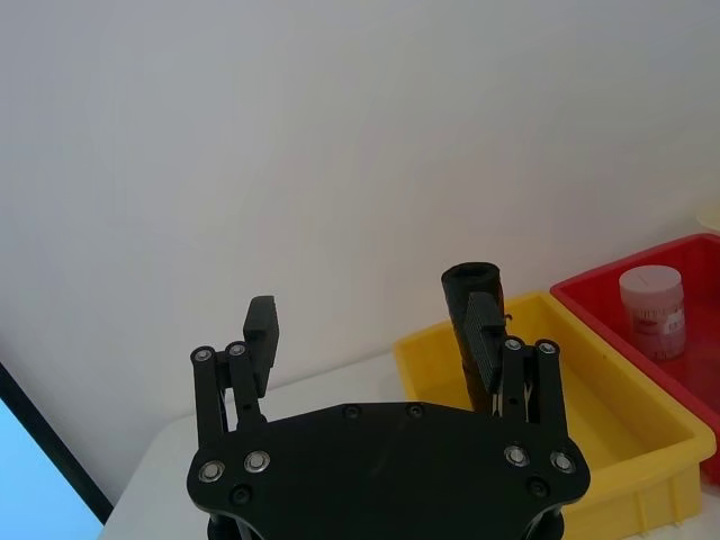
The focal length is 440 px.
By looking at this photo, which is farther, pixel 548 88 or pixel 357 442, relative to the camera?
pixel 548 88

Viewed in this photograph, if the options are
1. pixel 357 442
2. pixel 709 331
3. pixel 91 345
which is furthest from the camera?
pixel 91 345

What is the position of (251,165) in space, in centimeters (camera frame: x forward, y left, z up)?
(48.4, 11.8, 11.5)

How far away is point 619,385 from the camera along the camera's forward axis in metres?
0.356

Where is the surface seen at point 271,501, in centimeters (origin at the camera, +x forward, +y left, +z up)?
(9.6, 1.9, -5.0)

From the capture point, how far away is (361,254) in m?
0.524

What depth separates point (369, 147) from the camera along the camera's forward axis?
48.7cm

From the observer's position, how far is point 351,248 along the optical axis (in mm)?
518

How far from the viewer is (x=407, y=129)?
1.593 ft

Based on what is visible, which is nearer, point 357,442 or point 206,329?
point 357,442

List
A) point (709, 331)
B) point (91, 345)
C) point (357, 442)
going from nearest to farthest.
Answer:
point (357, 442) → point (709, 331) → point (91, 345)

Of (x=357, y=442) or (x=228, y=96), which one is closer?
(x=357, y=442)

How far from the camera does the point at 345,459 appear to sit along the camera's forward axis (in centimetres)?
10.4

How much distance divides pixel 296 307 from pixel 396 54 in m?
0.303

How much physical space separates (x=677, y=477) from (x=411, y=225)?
0.337m

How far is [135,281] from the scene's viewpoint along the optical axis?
0.519 meters

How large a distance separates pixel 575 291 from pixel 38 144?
0.595 metres

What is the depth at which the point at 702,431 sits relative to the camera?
0.270 metres

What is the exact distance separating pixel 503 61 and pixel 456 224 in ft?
0.601

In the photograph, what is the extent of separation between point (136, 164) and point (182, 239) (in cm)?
9.2

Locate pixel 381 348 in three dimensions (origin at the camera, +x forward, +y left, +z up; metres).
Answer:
(0.572, -0.030, -0.099)

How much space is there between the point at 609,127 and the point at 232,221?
45.2 centimetres

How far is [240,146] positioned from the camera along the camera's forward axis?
476 mm
